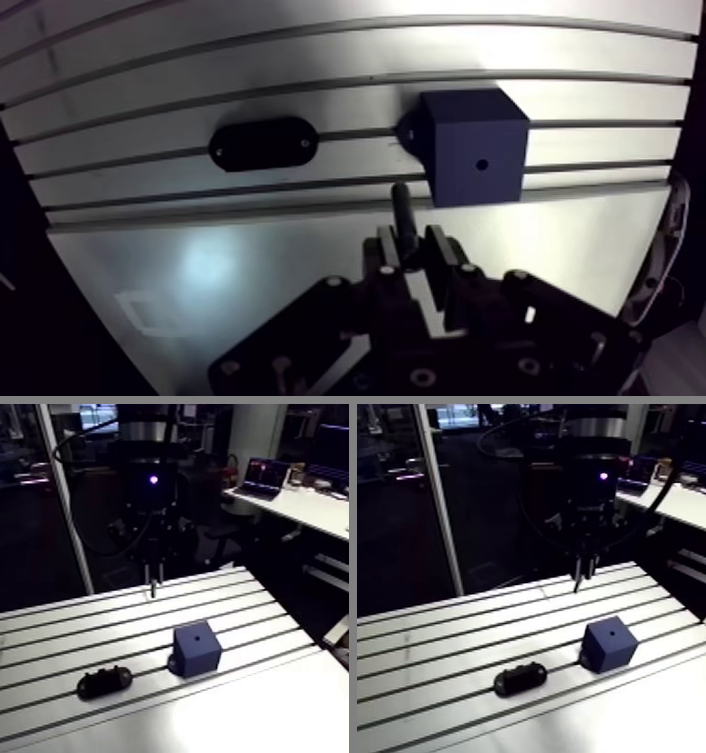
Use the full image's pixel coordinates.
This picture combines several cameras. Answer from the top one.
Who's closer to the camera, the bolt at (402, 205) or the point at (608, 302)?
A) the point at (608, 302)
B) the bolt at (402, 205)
B)
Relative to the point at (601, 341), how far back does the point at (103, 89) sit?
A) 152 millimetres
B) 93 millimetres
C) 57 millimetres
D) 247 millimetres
D)
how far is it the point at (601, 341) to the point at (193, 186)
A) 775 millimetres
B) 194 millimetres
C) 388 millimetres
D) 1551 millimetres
C)
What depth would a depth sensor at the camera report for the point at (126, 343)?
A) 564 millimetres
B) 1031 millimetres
A)
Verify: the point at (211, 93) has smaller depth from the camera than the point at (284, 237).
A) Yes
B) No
A)
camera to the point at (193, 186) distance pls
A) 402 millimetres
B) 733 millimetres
A)
